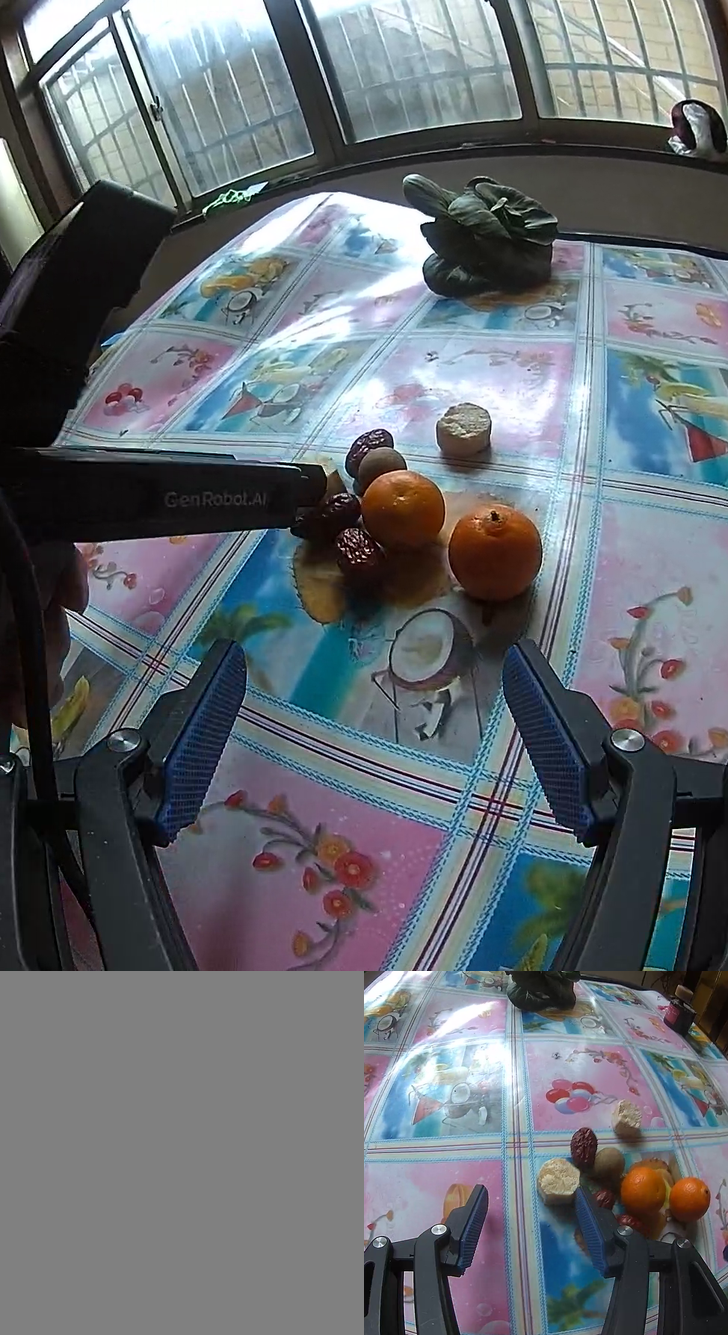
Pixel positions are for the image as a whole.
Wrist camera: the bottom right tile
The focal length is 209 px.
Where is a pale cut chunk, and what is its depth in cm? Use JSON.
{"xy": [558, 1181], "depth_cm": 12.4}
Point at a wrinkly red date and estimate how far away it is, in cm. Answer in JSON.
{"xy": [584, 1148], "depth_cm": 13.8}
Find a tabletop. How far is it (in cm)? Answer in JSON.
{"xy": [405, 1130], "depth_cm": 15.8}
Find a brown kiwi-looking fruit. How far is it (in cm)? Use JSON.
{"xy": [608, 1163], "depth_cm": 12.9}
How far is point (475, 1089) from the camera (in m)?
0.180
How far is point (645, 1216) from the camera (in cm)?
12.9
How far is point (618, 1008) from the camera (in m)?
0.299
